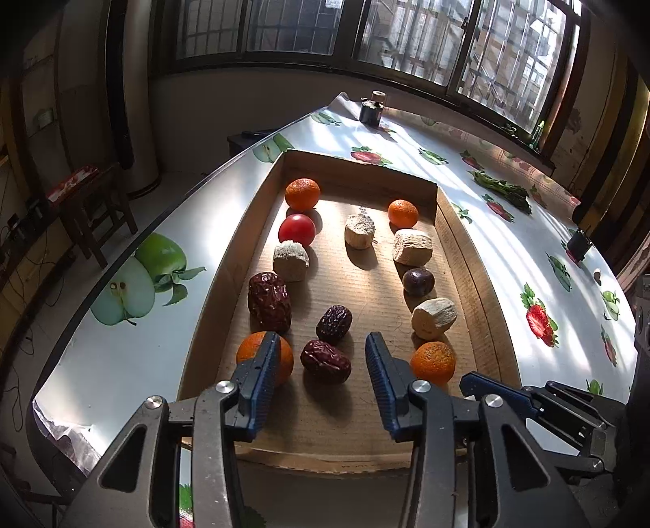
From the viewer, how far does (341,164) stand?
28.0 centimetres

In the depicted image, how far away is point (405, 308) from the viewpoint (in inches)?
7.52

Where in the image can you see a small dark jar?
(372, 110)

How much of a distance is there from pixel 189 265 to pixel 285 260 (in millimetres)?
82

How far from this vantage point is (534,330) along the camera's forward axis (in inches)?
7.94

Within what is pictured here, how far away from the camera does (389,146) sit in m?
0.459

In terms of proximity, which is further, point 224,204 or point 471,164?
point 471,164

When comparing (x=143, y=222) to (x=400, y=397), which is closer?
(x=400, y=397)

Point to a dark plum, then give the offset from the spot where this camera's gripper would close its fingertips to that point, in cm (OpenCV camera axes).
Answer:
(419, 281), offset (7.6, -2.8, 5.7)

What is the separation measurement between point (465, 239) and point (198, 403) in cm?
25.6

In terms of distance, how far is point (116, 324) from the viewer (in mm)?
129

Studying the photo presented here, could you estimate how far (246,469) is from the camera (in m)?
0.102

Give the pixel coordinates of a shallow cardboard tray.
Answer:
(475,262)

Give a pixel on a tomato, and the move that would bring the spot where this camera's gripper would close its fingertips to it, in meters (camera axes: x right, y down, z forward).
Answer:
(297, 230), offset (-0.021, -0.069, 0.065)

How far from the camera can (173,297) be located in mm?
162

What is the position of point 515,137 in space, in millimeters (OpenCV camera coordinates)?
(1045, -738, 903)

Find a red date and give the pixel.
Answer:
(326, 362)

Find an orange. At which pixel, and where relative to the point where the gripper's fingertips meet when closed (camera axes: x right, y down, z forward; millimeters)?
(249,345), offset (-42, 6, 3)

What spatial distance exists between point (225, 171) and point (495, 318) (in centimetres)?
29.7

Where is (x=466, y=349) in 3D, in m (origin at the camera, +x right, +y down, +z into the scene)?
(0.118, 0.063, 0.175)

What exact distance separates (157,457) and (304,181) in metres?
0.240

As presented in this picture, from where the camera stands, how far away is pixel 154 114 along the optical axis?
1.229m

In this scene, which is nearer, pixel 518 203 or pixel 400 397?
pixel 400 397
